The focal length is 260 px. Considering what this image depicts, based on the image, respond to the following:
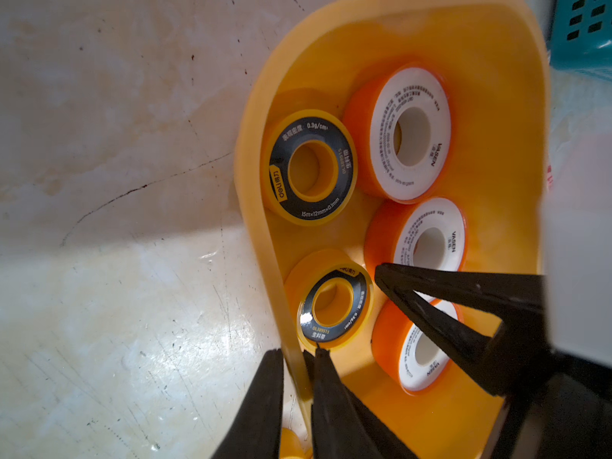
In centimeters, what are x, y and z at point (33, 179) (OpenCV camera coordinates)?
(-10.4, -1.8, 9.2)

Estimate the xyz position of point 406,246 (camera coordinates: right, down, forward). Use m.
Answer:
(0.062, 0.010, 0.164)

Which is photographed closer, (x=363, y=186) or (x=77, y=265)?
(x=77, y=265)

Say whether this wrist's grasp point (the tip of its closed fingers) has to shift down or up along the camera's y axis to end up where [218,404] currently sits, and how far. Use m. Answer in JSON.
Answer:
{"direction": "down", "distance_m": 0.047}

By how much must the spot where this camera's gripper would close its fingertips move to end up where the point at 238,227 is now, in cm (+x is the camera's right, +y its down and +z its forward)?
(-3.1, -4.9, 3.8)

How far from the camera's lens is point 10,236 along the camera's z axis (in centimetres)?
9.2

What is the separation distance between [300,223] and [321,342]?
67 mm

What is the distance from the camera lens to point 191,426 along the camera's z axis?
144 millimetres

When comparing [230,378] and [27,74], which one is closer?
[27,74]

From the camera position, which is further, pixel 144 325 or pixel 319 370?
pixel 144 325

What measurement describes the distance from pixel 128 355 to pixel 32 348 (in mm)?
36

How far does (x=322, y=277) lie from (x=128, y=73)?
126 mm

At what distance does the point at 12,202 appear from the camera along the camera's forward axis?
9.1 cm

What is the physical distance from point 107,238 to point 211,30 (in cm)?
9.8

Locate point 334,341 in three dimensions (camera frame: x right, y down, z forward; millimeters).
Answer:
(17, 62, 156)

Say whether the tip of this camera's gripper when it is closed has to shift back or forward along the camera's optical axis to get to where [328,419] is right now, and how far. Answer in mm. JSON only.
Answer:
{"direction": "back", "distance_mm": 31}

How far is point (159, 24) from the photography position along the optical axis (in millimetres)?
101

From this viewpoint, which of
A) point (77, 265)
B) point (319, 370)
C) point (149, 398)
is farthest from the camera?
point (149, 398)

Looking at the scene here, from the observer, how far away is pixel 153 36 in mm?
101

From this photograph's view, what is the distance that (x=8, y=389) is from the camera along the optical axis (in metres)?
0.101

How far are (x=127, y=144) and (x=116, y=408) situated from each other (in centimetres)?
11.9

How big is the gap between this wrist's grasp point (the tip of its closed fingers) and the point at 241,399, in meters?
0.085

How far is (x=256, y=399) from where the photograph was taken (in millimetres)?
70

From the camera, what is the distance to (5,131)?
86mm

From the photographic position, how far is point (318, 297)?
0.159m

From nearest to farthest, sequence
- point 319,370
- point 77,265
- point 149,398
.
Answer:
1. point 319,370
2. point 77,265
3. point 149,398

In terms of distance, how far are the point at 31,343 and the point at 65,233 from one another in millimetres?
46
